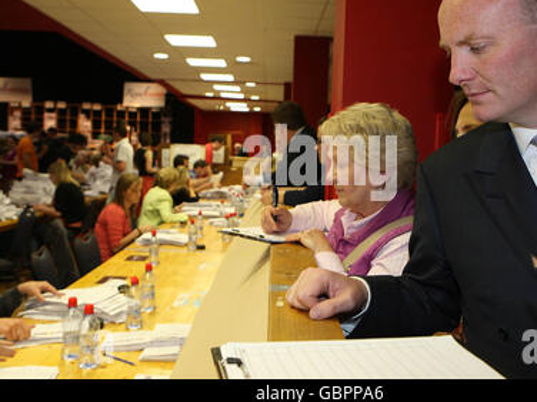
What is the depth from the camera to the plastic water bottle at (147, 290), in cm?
228.2
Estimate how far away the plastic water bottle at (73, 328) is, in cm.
184.1
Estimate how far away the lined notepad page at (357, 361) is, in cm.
64.1
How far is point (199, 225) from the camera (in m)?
3.95
